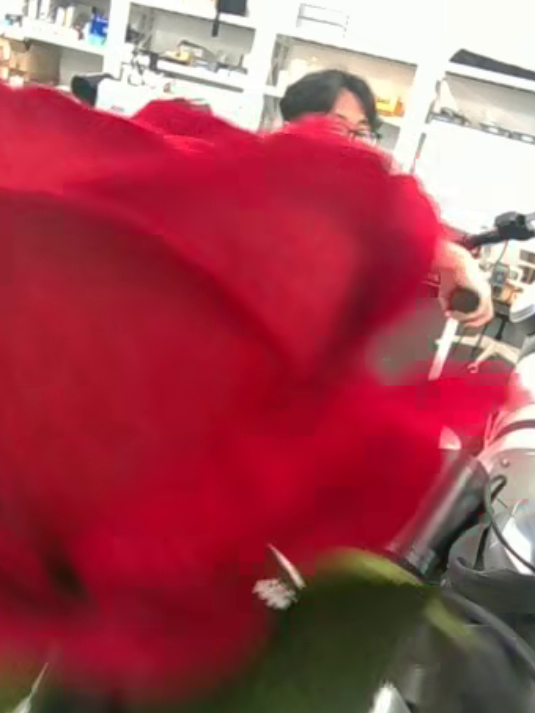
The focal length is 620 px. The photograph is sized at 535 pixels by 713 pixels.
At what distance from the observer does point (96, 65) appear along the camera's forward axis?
5873 millimetres

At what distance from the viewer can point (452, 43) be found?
524.1 cm

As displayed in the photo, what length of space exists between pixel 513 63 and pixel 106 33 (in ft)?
12.29

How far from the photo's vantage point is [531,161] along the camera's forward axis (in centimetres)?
265.9

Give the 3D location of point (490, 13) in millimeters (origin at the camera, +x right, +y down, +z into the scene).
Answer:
(1927, -2978, 5151)

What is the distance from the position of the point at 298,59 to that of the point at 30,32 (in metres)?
2.64

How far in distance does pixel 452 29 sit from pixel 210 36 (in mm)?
2205

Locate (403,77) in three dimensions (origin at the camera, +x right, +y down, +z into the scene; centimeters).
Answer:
(120.9, -248.2, 535.3)

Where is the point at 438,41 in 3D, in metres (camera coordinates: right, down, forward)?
(1.500, -2.773, 5.261)

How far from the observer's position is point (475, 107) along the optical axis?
5215 millimetres

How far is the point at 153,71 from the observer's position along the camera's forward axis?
7.157 ft

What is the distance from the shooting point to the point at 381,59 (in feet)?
17.60

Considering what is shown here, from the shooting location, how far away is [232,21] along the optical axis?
5.54m

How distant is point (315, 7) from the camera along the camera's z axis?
5438 millimetres

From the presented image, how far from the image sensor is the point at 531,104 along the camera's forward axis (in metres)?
5.10
